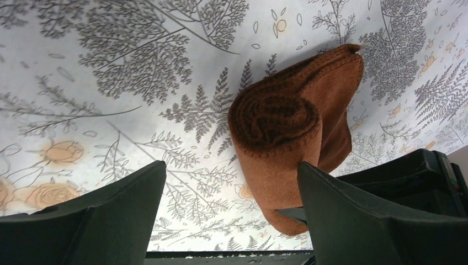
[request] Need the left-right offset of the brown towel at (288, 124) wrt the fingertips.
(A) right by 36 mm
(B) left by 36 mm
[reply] A
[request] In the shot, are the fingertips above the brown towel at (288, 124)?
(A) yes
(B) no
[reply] B
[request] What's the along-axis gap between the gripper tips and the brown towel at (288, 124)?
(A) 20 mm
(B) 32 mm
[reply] A
